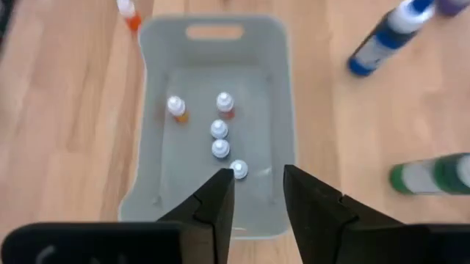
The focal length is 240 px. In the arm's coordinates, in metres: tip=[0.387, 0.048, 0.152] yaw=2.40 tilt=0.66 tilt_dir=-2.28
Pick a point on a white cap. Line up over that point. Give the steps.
White cap: at (239, 166)
Where the gripper would land: (249, 191)
Error right in the image ≈ -0.011 m
Error up in the image ≈ 0.025 m
Image right, in the arm's axes = (cos(yaw), sin(yaw)) = (cos(2.40), sin(2.40)) = (-0.737, 0.675)
Image up, in the arm's axes = (-sin(yaw), cos(yaw)) = (-0.675, -0.737)
Move = error right * image right + error up * image up = -0.011 * (-0.737, 0.675) + 0.025 * (-0.675, -0.737) = (-0.009, -0.026) m
Goal = tip + move = (0.387, 0.048) + (-0.009, -0.026) = (0.378, 0.022) m
Distance to move = sqrt((-0.009)^2 + (-0.026)^2) = 0.028 m
Lined up before the move (within 0.02 m)? 0.028 >= 0.02, so no
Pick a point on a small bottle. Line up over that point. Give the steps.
Small bottle: at (175, 103)
Where the gripper would land: (249, 191)
Error right in the image ≈ -0.076 m
Error up in the image ≈ 0.086 m
Image right, in the arm's axes = (cos(yaw), sin(yaw)) = (cos(2.40), sin(2.40)) = (-0.737, 0.675)
Image up, in the arm's axes = (-sin(yaw), cos(yaw)) = (-0.675, -0.737)
Move = error right * image right + error up * image up = -0.076 * (-0.737, 0.675) + 0.086 * (-0.675, -0.737) = (-0.002, -0.115) m
Goal = tip + move = (0.387, 0.048) + (-0.002, -0.115) = (0.385, -0.067) m
Distance to move = sqrt((-0.002)^2 + (-0.115)^2) = 0.115 m
Lined up before the move (within 0.02 m)? 0.115 >= 0.02, so no
